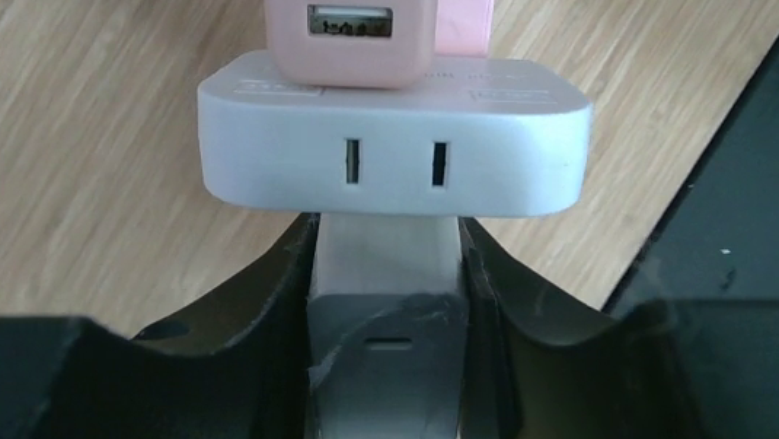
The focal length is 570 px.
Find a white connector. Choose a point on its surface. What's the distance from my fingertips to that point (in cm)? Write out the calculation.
Where the fingertips would meet: at (388, 222), depth ≈ 14.9 cm
White connector: at (485, 137), depth ≈ 7.9 cm
Forward = object depth - fingertip depth = 7.9 - 14.9 = -7.0 cm
Right of the fingertips ≈ 1.5 cm
Down from the fingertips ≈ -2.0 cm
Total distance = √(forward² + right² + down²) = √((-7.0)² + 1.5² + (-2.0)²) = 7.4 cm
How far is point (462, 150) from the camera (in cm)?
8.0
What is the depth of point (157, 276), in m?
0.221
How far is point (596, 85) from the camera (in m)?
0.248
